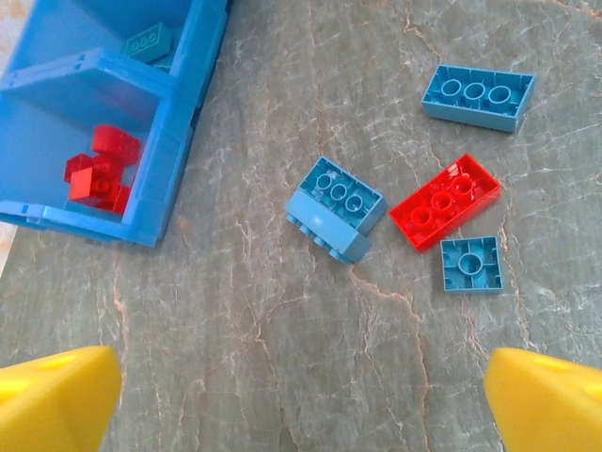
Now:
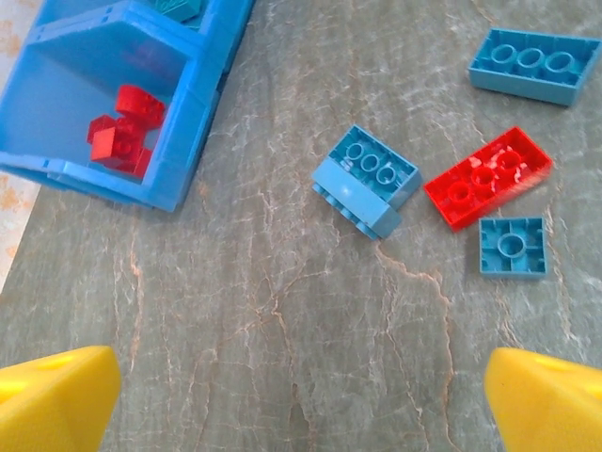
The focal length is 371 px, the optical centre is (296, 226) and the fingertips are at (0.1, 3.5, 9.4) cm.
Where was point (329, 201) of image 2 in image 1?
[302, 230]
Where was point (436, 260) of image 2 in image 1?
[406, 280]
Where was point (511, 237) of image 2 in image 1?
[469, 256]
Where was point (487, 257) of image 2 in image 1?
[451, 275]
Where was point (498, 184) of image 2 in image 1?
[455, 206]
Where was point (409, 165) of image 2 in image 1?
[374, 193]
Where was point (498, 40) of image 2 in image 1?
[445, 75]
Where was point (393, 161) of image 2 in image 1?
[360, 189]
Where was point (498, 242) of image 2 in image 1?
[458, 261]
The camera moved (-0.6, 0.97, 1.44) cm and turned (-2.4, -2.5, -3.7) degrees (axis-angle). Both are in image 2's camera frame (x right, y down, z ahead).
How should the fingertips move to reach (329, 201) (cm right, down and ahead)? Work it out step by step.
Match in image 1: (302, 230)
Lens distortion: small
With the camera's turn undone = (302, 230) rotated by (2.4, 2.5, 3.7) degrees = (318, 215)
Parallax in y = 215 - 201 = 14 px
Pixels from centre = 215 - 226 = -11 px
Depth = (focal length * move down - pixels from centre * move ahead) / parallax = (371 * 0.97 - (-11) * 1.44) / 14 = (359.87 - (-15.84)) / 14 = 375.71 / 14 = 26.8 cm
Right of the camera = (x - centre x) * depth / focal length = (329 - 296) * 26.8 / 371 = 2.4 cm
Down from the camera = (y - centre y) * depth / focal length = (201 - 226) * 26.8 / 371 = -1.8 cm
Offset = (right, down, depth) - fingertips = (2.4, -1.8, 26.8) - (0.1, 3.5, 9.4) = (2.3, -5.3, 17.4) cm
Between the fingers? no
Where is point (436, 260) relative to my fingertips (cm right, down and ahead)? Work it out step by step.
Match in image 1: (406, 280)
Lens distortion: small
With the camera's turn undone = (406, 280) rotated by (2.4, 2.5, 3.7) degrees = (420, 272)
Parallax in x = 420 - 436 = -16 px
Pixels from centre = 420 - 296 = 124 px
Depth = (focal length * move right - pixels from centre * move ahead) / parallax = (371 * (-0.6) - 124 * 1.44) / (-16) = (-222.6 - 178.56) / (-16) = -401.16 / (-16) = 25.1 cm
Right of the camera = (x - centre x) * depth / focal length = (436 - 296) * 25.1 / 371 = 9.5 cm
Down from the camera = (y - centre y) * depth / focal length = (260 - 226) * 25.1 / 371 = 2.3 cm
Offset = (right, down, depth) - fingertips = (9.5, 2.3, 25.1) - (0.1, 3.5, 9.4) = (9.4, -1.2, 15.7) cm
Between the fingers? no
